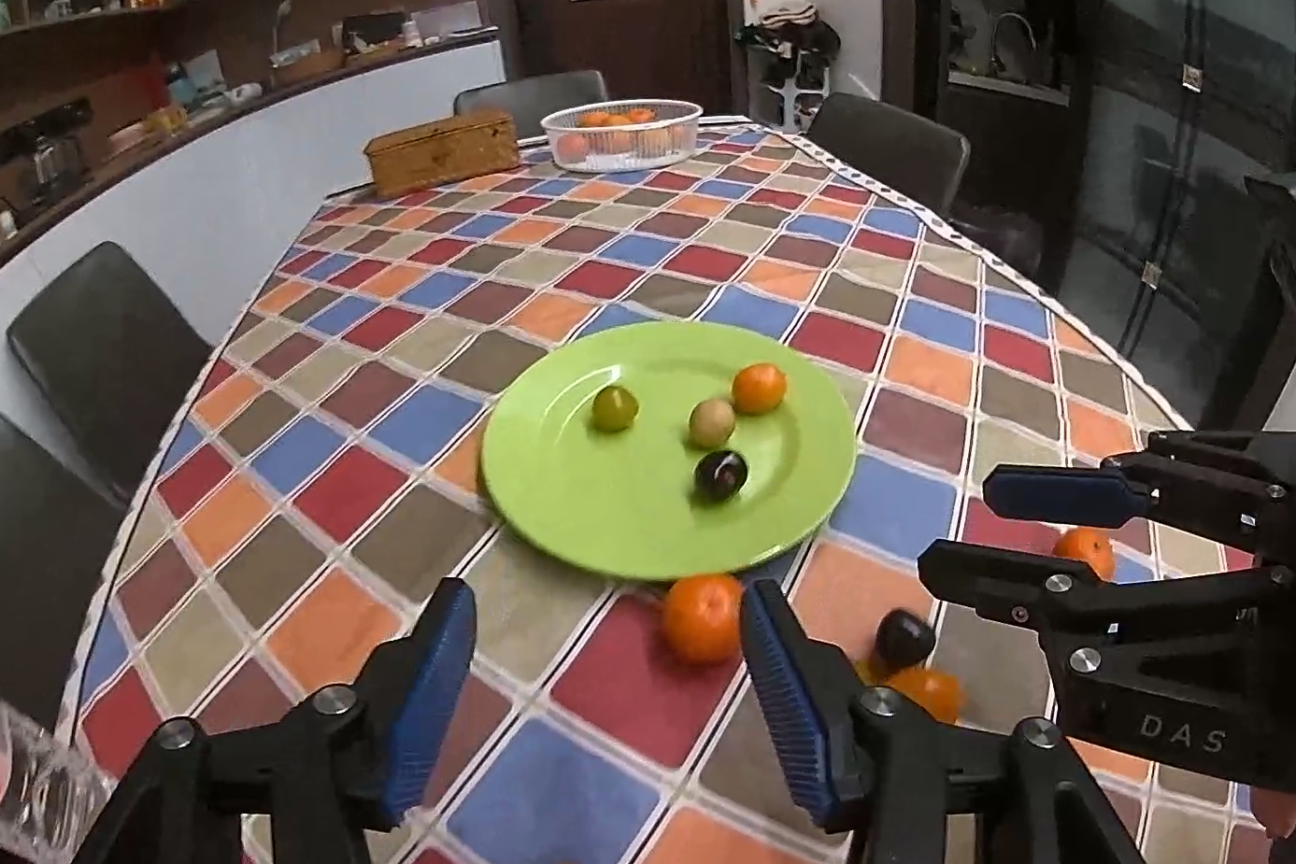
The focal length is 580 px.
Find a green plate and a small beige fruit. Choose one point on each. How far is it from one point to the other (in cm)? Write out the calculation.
Green plate: at (611, 502), depth ≈ 32.0 cm
Small beige fruit: at (709, 427), depth ≈ 33.0 cm
Difference in the image plane ≈ 7.1 cm
Depth difference = 33.0 - 32.0 = 1.0 cm
Distance = √(difference in the image plane² + depth difference²) = √(7.1² + 1.0²) = 7.2 cm
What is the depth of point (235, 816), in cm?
6.2
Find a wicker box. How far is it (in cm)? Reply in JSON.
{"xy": [455, 148], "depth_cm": 84.8}
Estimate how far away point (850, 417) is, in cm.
32.6
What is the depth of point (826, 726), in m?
0.073
